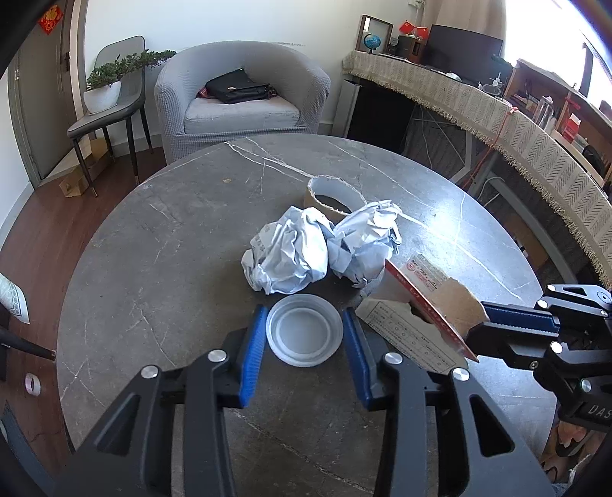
Could you check which is nearer to the camera, the spot at column 294, row 106 or the round grey marble-patterned table at column 172, row 244? round grey marble-patterned table at column 172, row 244
Tell me if the grey tub armchair at column 245, row 117 is beyond 400 mm from the camera. yes
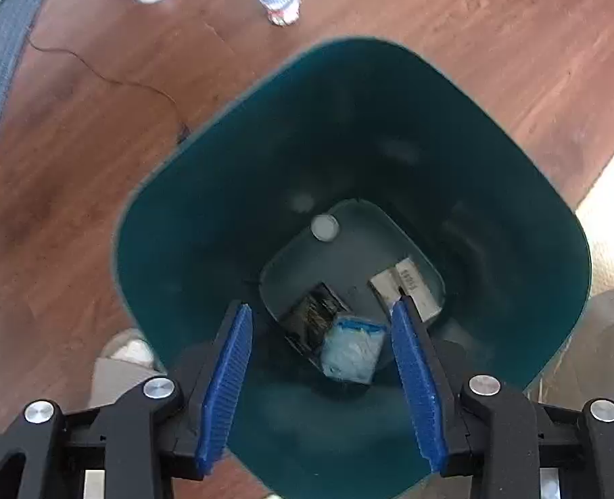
Could you check which is nearer to the camera, the pale blue wrapper at column 354, row 347 or the dark green bin at column 518, row 218? dark green bin
Tell me if the small white cap at column 324, row 228 is beyond 200 mm from the camera. yes
